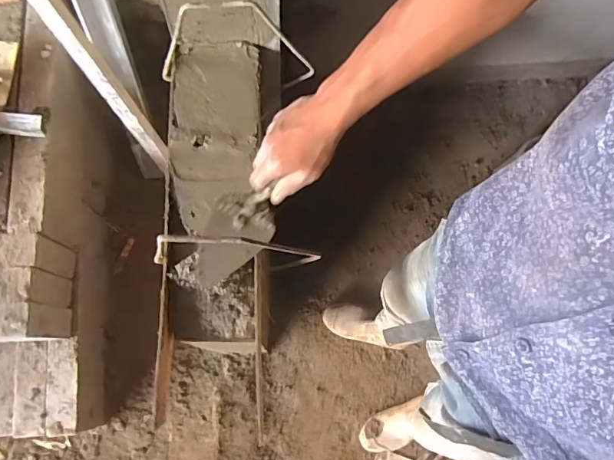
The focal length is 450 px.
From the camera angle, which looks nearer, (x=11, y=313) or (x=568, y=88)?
(x=11, y=313)

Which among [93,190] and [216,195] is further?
[93,190]

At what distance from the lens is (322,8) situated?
3.795ft

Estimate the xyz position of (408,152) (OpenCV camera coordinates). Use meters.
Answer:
(0.338, -0.254, 1.543)

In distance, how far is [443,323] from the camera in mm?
406

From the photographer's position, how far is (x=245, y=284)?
2.174ft

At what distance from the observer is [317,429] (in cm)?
123.7

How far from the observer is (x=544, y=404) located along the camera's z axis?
0.317m

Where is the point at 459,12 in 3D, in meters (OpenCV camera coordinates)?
(0.133, -0.189, 0.416)

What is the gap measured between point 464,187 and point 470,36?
110.5cm

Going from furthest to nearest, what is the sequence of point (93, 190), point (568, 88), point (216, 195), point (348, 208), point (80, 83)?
point (568, 88), point (348, 208), point (93, 190), point (80, 83), point (216, 195)

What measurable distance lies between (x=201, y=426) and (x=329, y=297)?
1.685ft

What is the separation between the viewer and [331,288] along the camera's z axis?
4.465 feet

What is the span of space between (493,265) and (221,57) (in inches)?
22.56

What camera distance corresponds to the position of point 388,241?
1411 mm

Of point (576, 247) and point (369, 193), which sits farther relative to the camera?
point (369, 193)

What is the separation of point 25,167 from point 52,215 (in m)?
0.214

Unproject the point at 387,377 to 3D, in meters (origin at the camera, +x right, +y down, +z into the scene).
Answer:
(0.234, 0.435, 1.298)

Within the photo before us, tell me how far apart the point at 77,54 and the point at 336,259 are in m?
0.835

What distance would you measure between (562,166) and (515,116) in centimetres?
145.3

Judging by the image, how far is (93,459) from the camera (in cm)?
117.0

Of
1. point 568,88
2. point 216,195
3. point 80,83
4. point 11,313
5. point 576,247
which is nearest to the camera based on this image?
point 576,247

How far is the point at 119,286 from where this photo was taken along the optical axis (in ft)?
4.398
